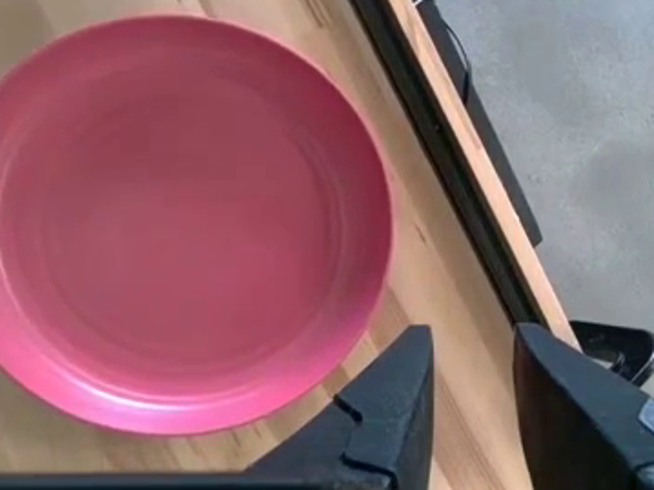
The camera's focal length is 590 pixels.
[INFO] depth at pixel (x=292, y=223) (inches): 16
[INFO] farther target (pixel (x=427, y=392), pixel (x=37, y=77)): pixel (x=37, y=77)
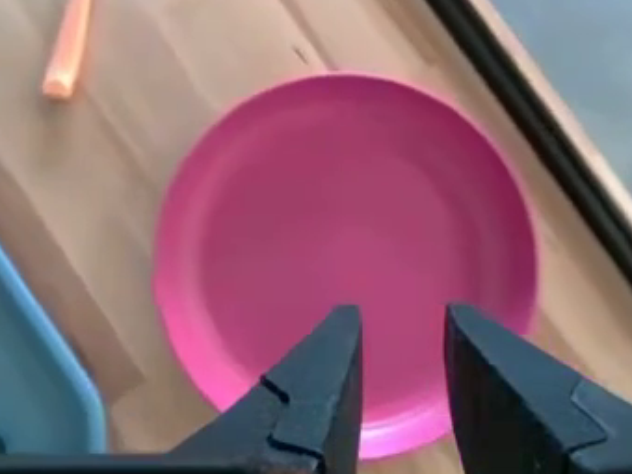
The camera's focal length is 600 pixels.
[INFO] depth at pixel (x=103, y=422) (inches): 15
[INFO] farther target (pixel (x=279, y=378), pixel (x=223, y=225)): pixel (x=223, y=225)
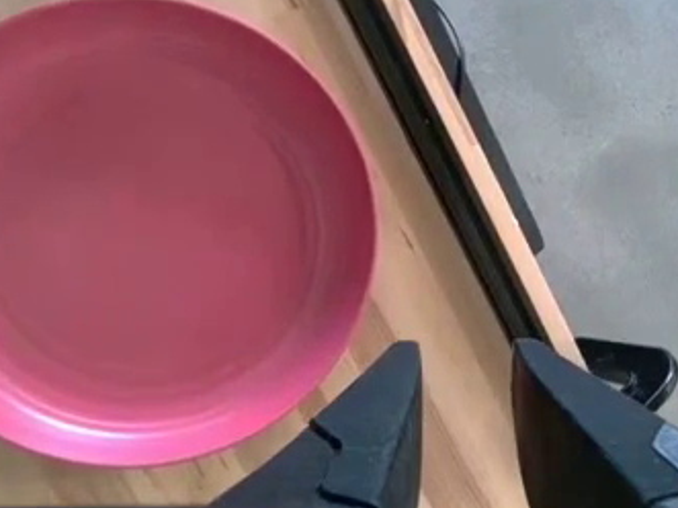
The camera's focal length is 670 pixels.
[INFO] depth at pixel (x=128, y=197) (inches): 15
[INFO] farther target (pixel (x=125, y=377), pixel (x=631, y=19)): pixel (x=631, y=19)
